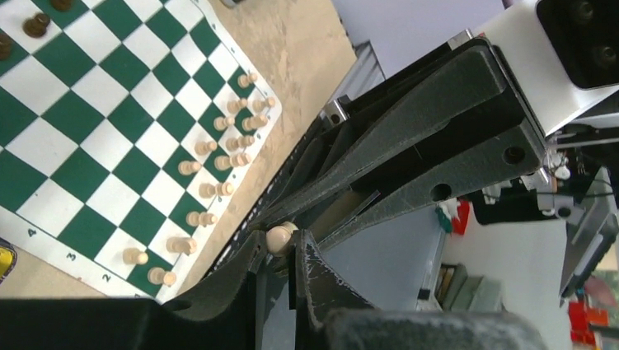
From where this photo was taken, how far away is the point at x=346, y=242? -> roughly 62.1 centimetres
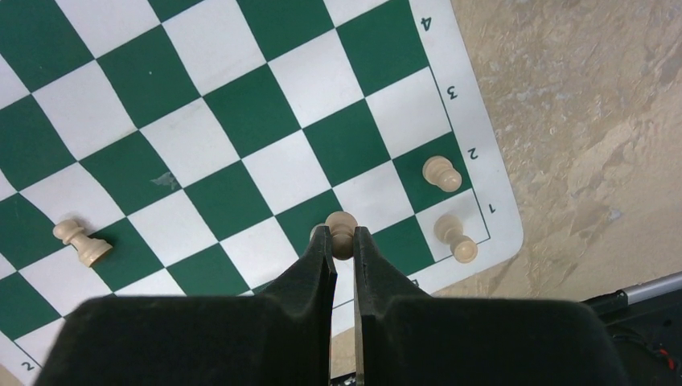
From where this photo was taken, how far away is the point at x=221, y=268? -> roughly 20.9 centimetres
